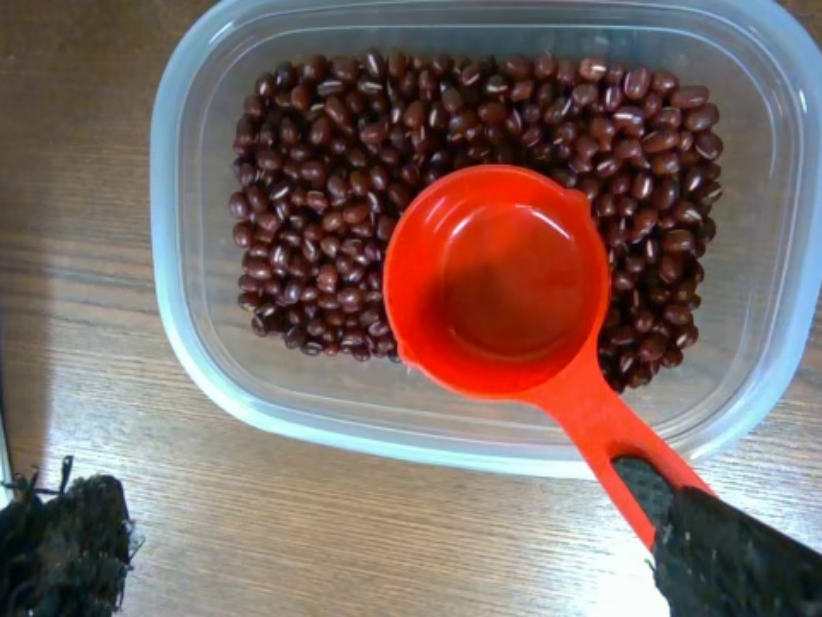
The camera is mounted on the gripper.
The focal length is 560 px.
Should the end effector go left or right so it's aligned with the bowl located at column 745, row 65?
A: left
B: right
B
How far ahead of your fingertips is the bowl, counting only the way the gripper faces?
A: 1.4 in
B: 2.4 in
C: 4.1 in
B
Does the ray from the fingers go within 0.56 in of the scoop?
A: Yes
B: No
B
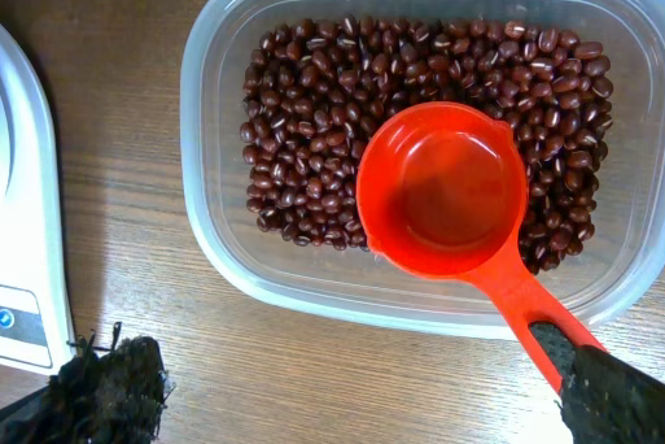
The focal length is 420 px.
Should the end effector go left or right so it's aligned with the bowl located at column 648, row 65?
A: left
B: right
B
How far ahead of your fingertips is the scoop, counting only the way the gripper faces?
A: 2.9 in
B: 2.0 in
A
